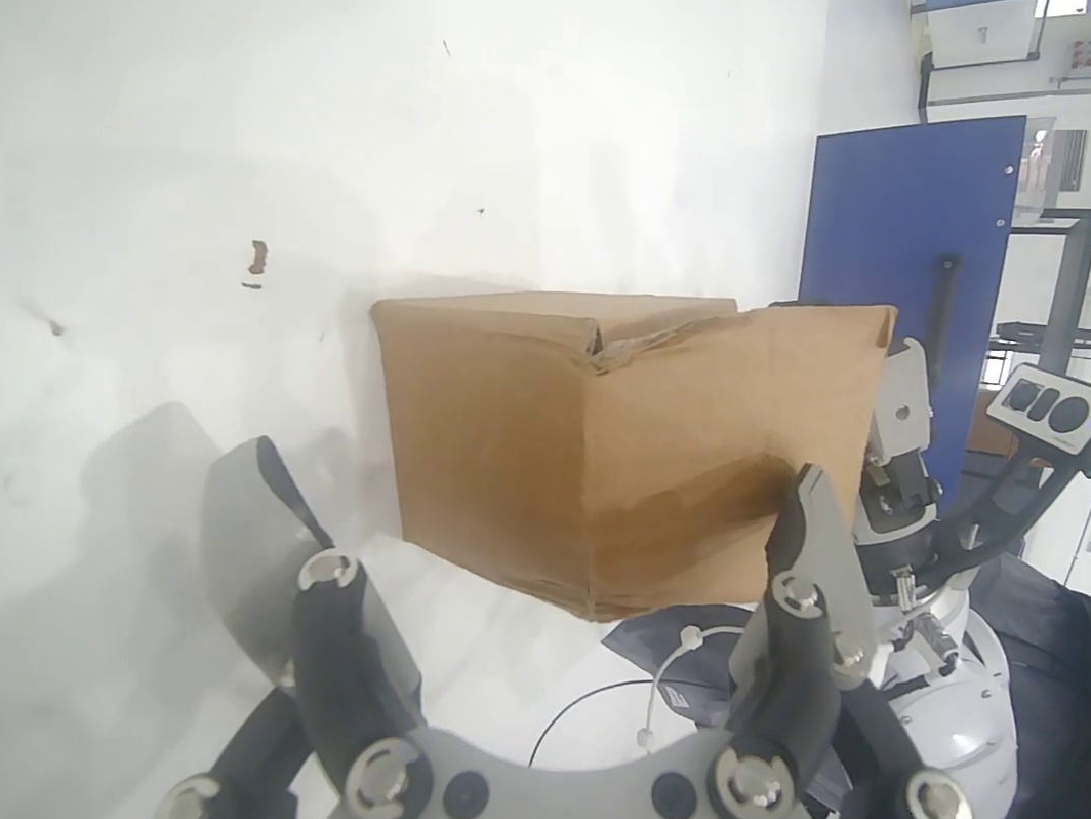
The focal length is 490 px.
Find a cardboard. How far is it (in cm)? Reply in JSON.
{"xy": [598, 455], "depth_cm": 10.8}
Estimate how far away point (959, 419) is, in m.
0.515
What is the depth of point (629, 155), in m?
0.238
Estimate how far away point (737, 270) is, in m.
0.372
